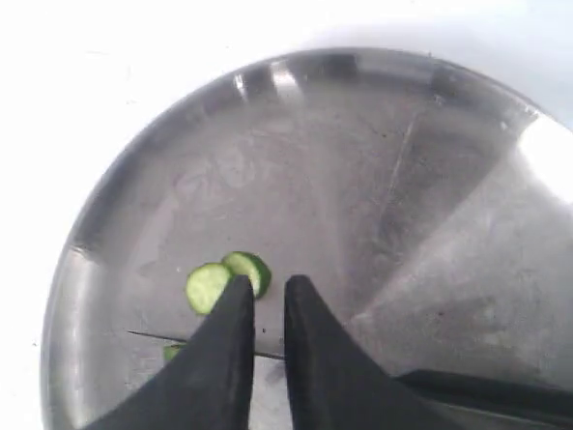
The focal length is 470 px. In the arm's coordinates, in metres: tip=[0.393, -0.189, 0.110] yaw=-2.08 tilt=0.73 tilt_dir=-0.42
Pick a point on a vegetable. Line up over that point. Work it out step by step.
Vegetable: at (245, 263)
Going straight down, the gripper lands at: (284, 335)
Error right in the picture: about -0.017 m
Error up in the picture: about 0.031 m
Picture right, in the arm's axes = (cos(yaw), sin(yaw)) = (cos(-2.08), sin(-2.08)) = (-0.487, -0.873)
Picture up, in the arm's axes = (-sin(yaw), cos(yaw)) = (0.873, -0.487)
Move = error right * picture right + error up * picture up = -0.017 * (-0.487, -0.873) + 0.031 * (0.873, -0.487) = (0.035, 0.000) m
New position = tip + move = (0.393, -0.189) + (0.035, 0.000) = (0.428, -0.189) m
Length of the move = sqrt(0.035^2 + 0.000^2) = 0.035 m
Lined up before the move (within 0.02 m)? 0.035 >= 0.02, so no
